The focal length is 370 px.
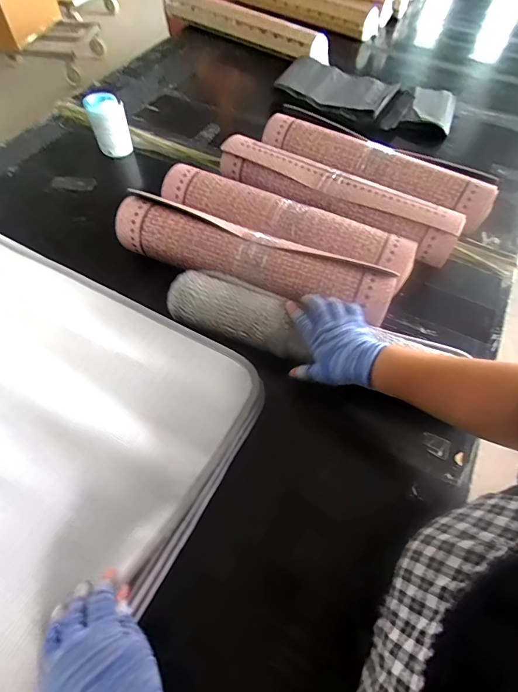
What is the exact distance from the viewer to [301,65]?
1.073 metres

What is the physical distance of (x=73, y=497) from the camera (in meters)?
0.460

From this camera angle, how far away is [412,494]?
0.521m

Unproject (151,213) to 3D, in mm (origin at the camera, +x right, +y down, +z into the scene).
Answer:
(-192, -237, 663)

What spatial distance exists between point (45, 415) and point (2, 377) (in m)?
0.100

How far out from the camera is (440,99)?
1.208 meters

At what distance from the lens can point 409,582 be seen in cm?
26.1

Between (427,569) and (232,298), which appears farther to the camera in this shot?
(232,298)

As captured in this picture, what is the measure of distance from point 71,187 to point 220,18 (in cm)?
103.3

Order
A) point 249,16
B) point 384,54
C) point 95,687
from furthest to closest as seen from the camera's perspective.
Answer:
point 384,54, point 249,16, point 95,687

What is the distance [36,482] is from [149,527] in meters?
0.161

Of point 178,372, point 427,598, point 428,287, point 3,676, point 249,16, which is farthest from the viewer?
point 249,16

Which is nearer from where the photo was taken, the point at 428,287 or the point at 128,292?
the point at 128,292

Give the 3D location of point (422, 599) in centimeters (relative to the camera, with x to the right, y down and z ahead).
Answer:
(10.8, 16.6, 24.3)

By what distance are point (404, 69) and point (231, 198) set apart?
1378mm

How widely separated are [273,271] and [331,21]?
64.51 inches

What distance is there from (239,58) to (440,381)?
1.645 metres

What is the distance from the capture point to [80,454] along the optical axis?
482 millimetres

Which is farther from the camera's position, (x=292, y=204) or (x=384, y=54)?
(x=384, y=54)

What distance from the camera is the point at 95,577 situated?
414 millimetres

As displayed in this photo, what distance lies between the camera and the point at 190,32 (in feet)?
5.033

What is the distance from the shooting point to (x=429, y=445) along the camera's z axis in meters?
0.558

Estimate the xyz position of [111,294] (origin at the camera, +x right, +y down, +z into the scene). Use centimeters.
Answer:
(-25.9, -9.1, 64.9)
